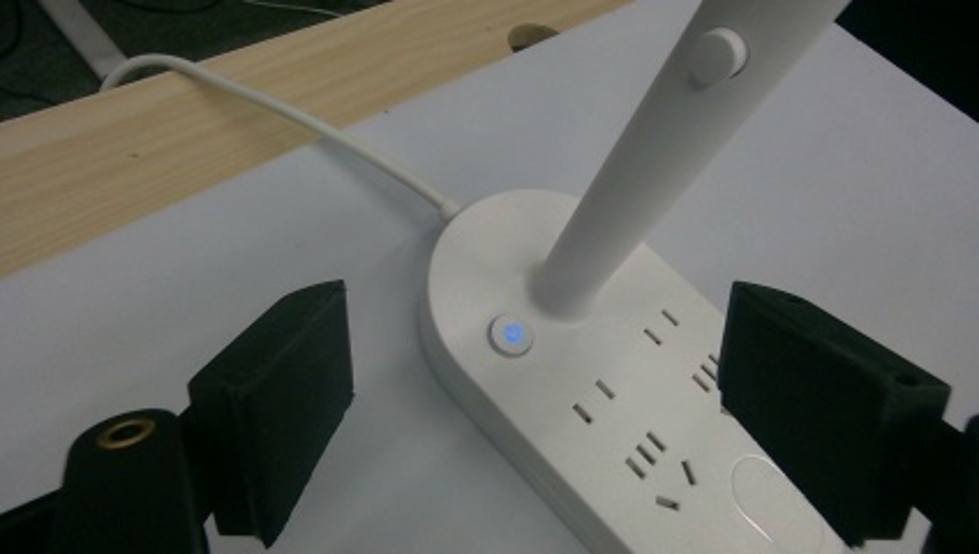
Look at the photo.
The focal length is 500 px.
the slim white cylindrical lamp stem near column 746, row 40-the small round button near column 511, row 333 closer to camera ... slim white cylindrical lamp stem
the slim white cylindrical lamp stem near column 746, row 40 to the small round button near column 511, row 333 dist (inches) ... 4
